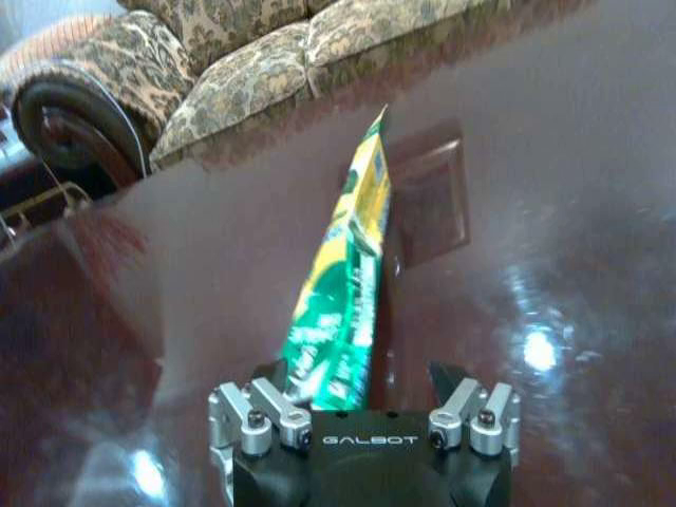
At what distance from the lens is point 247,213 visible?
457 mm

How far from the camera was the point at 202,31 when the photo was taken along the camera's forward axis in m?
1.400

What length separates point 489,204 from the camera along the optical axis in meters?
0.314

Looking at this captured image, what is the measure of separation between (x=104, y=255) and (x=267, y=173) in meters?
0.270

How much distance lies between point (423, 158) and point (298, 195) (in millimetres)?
157

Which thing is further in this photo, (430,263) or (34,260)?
(34,260)

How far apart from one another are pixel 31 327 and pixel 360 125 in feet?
1.627

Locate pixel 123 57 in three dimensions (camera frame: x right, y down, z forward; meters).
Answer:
(-0.729, -0.509, 1.145)

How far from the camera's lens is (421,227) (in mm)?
326

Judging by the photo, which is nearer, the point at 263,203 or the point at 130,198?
the point at 263,203

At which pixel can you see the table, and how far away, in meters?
(581, 160), 0.309 meters

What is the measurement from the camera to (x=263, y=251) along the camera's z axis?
1.277 feet

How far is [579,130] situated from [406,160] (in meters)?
0.174

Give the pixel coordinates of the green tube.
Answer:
(344,306)

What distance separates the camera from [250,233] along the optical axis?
1.386 ft

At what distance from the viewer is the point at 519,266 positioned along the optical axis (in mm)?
261

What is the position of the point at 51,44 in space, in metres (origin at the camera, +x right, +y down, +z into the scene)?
(-1.171, -0.652, 1.385)

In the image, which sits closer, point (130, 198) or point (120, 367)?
point (120, 367)

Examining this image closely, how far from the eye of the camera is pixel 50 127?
103.2 cm
